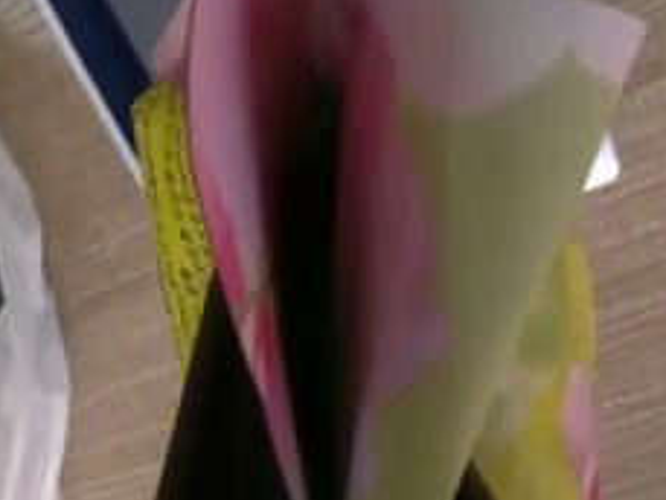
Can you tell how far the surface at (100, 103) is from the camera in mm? 196 mm.
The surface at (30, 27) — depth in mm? 256 mm.
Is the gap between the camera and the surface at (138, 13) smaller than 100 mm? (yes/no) No.
